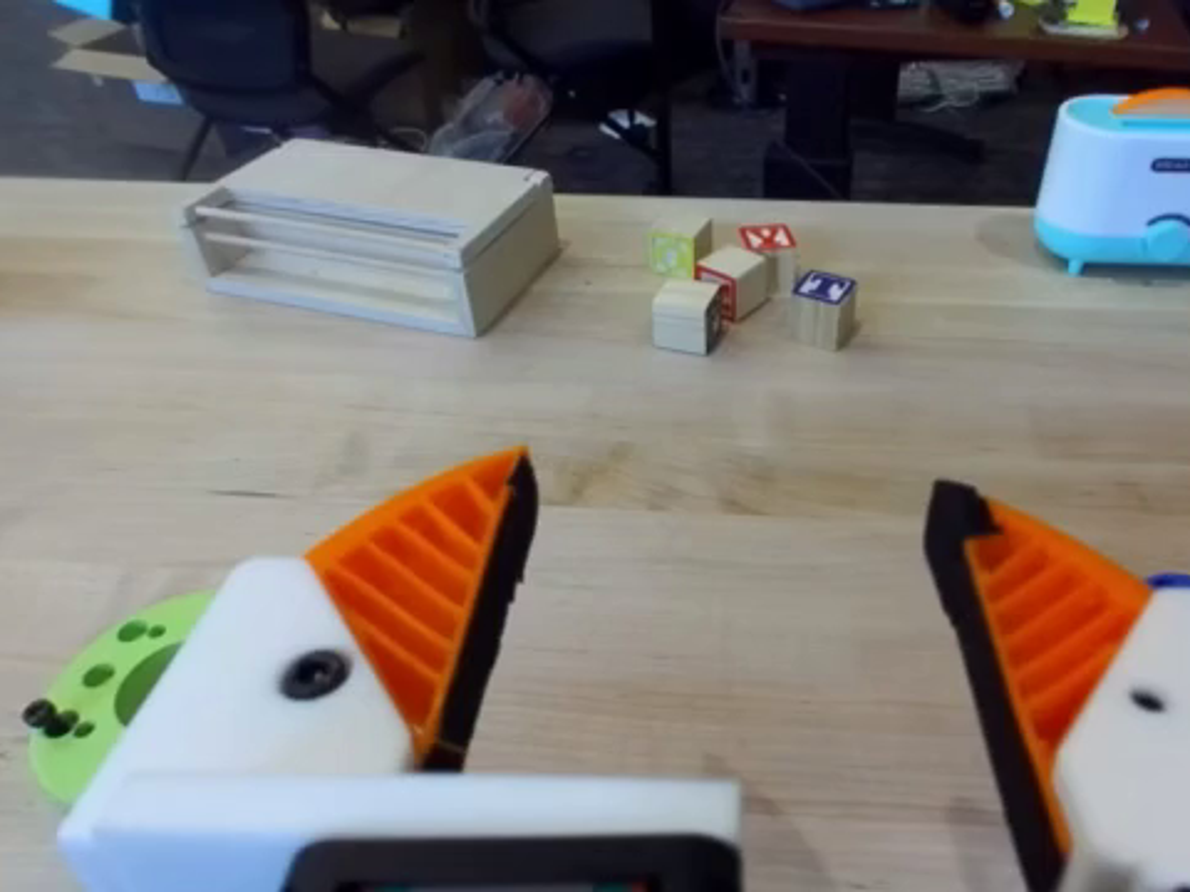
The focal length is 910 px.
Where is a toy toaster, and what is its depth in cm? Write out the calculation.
Position in the image: (1171, 159)
Edges: (1172, 263), (1175, 89)
Size in pixels = sqrt((1175 - 1172)^2 + (263 - 89)^2) = 174 px
Real size: about 10.0 cm
Depth = focal length * real size / size in pixels = 910 * 10.0 / 174 = 52.3 cm
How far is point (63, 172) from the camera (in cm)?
277.1
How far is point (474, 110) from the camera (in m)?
2.881
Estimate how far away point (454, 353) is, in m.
0.497
